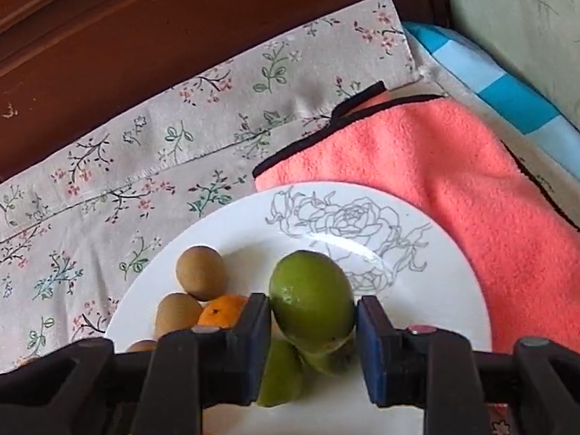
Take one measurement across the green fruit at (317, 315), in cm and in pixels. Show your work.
Real size ≈ 3.0 cm
Endpoints: (295, 252), (330, 352)
Apparent size = sqrt((330 - 295)^2 + (352 - 252)^2) = 106 px
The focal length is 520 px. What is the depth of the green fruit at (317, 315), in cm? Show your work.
Distance = focal length * real size / apparent size = 520 * 3.0 / 106 = 14.7 cm
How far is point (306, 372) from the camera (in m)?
0.227
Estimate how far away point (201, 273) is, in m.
0.263
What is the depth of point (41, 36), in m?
0.355
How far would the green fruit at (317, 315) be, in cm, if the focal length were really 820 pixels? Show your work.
Distance = focal length * real size / apparent size = 820 * 3.0 / 106 = 23.2 cm
